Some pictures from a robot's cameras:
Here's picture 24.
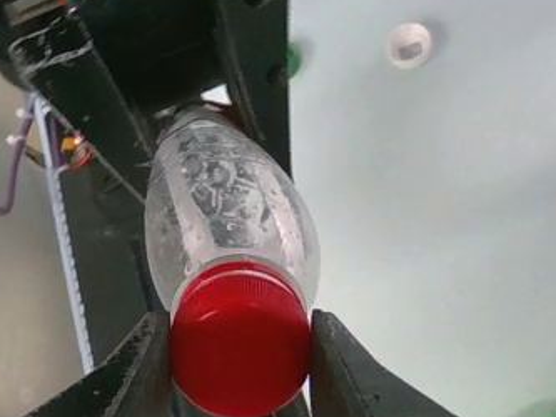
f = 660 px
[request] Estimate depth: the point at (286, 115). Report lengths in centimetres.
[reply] 22.4cm
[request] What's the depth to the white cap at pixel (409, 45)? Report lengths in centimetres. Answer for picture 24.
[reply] 46.8cm
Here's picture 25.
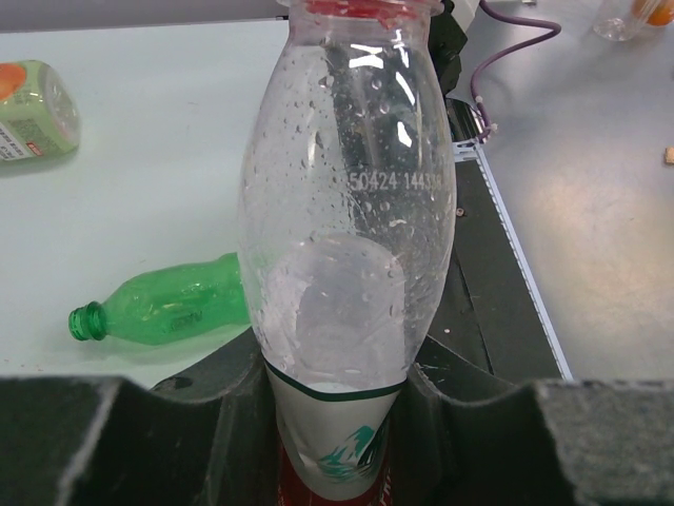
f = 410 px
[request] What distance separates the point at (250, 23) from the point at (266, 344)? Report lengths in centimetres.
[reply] 62.2cm
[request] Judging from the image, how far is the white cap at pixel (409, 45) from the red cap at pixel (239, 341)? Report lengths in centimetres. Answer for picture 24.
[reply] 37.1cm
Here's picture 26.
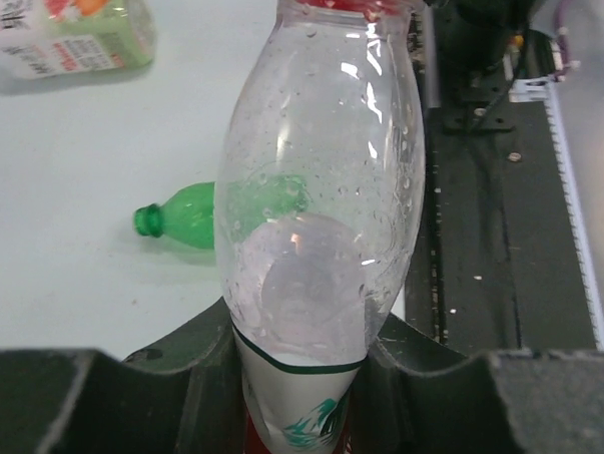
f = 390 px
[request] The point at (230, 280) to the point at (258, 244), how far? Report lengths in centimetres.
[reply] 1.1cm
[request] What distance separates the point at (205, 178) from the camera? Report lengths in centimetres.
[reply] 40.9cm
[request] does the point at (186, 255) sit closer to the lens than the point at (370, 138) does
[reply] no
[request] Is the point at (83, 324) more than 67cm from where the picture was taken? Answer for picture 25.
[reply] no
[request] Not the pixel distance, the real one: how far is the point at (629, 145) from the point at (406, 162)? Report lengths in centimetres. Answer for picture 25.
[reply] 53.7cm
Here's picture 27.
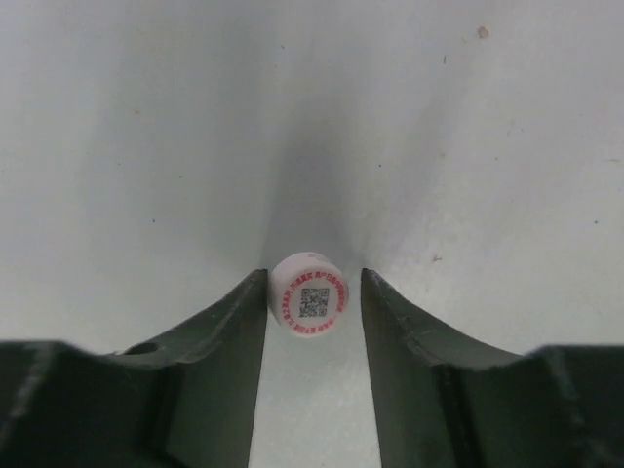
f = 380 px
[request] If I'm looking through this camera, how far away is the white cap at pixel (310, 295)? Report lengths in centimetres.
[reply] 14.0cm
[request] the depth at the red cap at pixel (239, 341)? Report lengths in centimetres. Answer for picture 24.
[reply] 13.9cm
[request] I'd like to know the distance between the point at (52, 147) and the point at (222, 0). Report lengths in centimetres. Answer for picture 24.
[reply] 44.9cm
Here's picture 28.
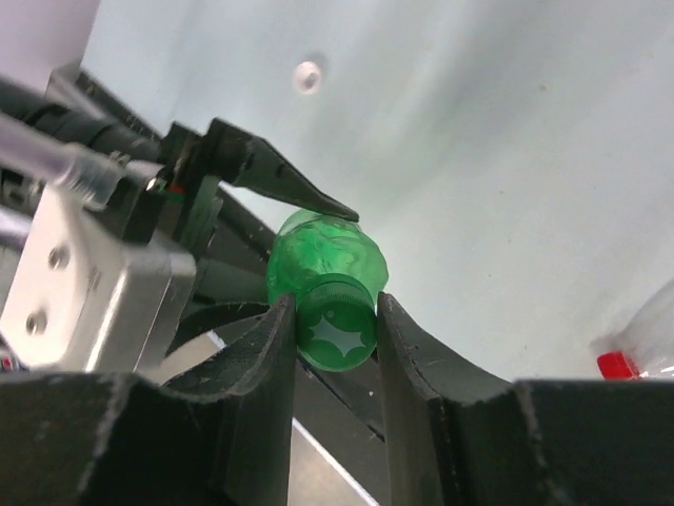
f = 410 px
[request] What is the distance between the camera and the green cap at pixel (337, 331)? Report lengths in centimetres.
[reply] 14.0cm
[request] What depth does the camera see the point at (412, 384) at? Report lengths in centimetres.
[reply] 7.3cm
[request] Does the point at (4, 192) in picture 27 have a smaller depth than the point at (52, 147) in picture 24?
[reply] yes
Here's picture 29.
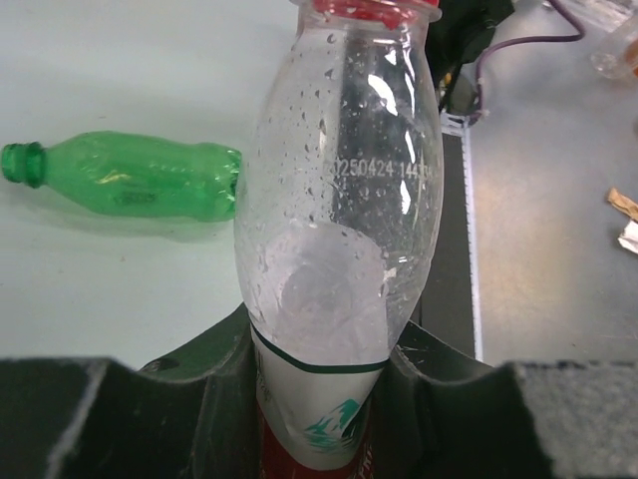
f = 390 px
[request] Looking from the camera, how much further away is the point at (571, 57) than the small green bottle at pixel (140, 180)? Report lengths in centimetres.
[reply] 30.6cm
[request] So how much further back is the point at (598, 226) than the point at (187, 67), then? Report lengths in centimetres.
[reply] 11.7cm
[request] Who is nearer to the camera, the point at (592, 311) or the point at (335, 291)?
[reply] the point at (335, 291)
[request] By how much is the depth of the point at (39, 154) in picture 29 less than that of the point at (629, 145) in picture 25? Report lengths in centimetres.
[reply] 21.9cm
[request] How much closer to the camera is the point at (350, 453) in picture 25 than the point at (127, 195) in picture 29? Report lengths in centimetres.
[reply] 18.6cm
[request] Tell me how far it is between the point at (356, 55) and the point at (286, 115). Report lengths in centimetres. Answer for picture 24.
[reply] 28.0cm
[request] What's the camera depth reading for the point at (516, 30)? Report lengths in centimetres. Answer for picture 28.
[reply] 32.9cm
